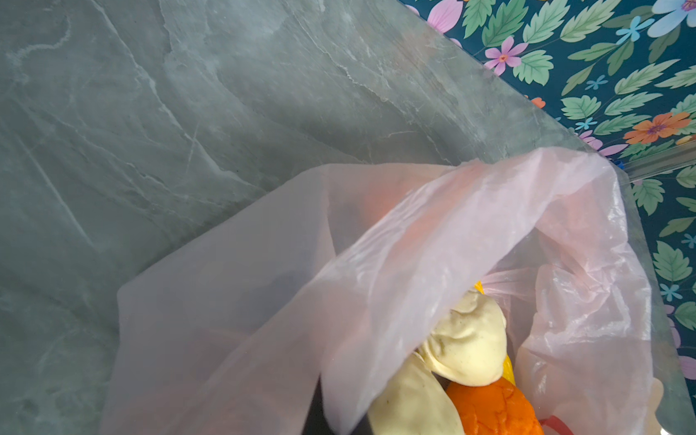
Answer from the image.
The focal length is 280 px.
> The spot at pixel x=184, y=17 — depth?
20.0cm
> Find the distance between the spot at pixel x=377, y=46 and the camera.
30.4cm
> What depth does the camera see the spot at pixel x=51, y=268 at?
13.1cm
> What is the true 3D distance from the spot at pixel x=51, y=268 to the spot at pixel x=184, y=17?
17.6cm
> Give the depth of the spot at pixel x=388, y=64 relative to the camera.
30.6cm
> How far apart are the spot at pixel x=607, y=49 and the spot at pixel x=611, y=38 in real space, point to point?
1.6cm
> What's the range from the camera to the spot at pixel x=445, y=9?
38.9cm
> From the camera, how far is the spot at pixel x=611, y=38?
41.2cm
